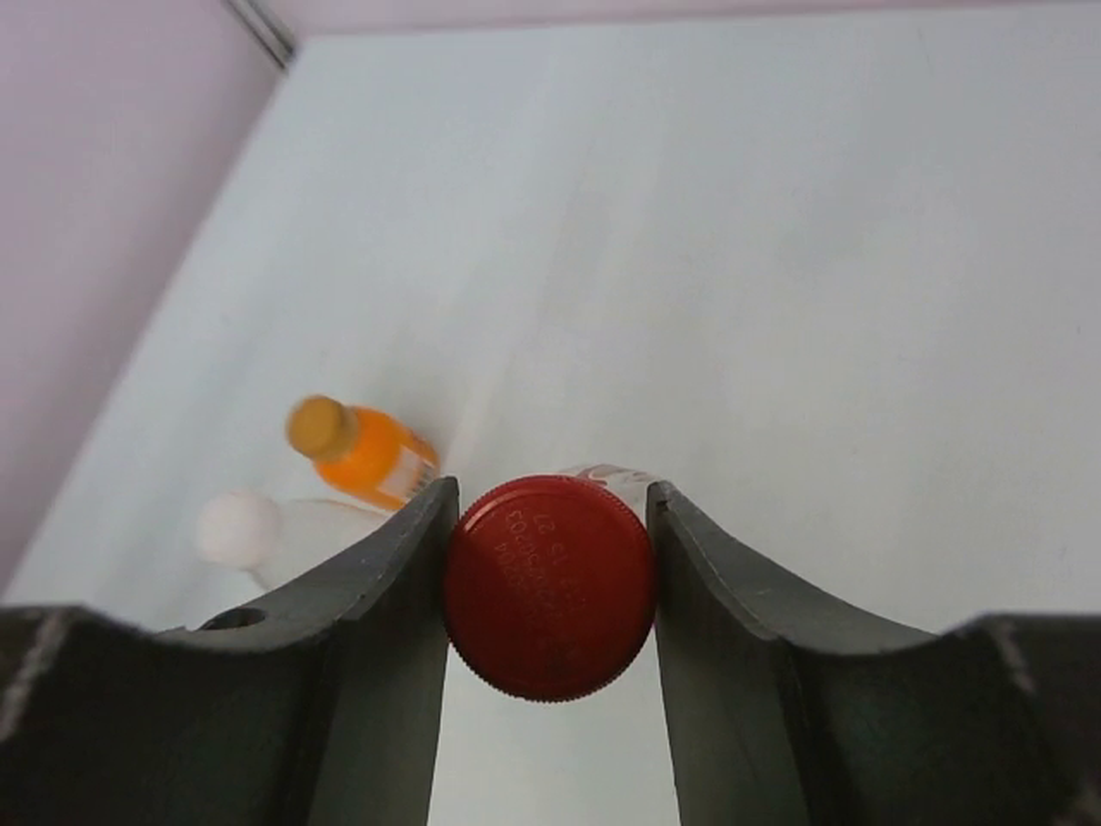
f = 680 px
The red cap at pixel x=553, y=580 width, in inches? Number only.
1.4
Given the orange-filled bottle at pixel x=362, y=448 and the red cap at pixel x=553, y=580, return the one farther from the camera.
orange-filled bottle
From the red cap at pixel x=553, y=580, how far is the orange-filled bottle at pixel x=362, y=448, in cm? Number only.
34.6
